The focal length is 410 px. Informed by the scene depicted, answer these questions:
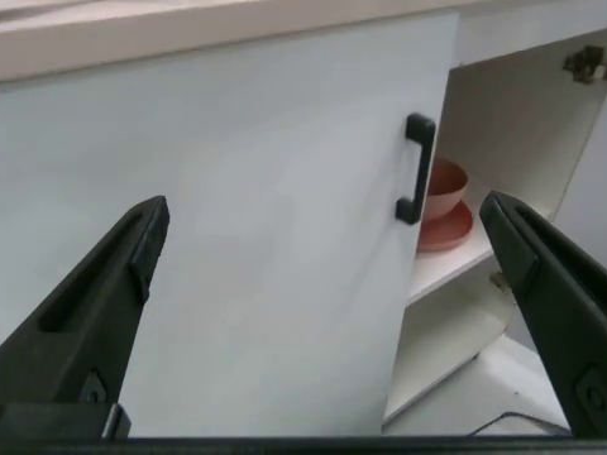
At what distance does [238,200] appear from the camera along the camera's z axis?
0.878 ft

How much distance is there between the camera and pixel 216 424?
0.364 meters

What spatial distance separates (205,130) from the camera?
0.230 metres

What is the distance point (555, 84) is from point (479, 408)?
2.039ft

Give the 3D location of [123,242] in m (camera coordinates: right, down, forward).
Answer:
(-0.045, 0.004, 0.103)

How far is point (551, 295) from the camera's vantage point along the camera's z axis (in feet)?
0.314

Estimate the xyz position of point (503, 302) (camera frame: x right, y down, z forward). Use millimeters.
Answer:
(401, 151, 831)

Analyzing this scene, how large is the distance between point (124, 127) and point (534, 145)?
67.1 cm

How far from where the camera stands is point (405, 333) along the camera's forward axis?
2.724 feet

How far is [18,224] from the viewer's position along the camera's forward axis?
0.640ft

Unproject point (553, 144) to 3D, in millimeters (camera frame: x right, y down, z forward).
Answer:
(393, -130, 656)

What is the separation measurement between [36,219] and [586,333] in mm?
221

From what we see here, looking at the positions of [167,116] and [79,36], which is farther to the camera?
[167,116]

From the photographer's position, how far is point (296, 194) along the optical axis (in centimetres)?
29.8

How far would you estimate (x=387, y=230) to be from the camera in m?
0.395

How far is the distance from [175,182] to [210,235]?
46 millimetres

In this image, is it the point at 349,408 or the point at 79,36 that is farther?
the point at 349,408

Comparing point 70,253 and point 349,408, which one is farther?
point 349,408

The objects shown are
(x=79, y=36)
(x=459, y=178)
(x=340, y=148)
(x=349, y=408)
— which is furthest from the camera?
(x=459, y=178)

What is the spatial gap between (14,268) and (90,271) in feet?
0.487

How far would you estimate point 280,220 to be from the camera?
0.984 feet

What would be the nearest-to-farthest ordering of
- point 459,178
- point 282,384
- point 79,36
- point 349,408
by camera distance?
1. point 79,36
2. point 282,384
3. point 349,408
4. point 459,178

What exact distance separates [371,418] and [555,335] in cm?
55.8
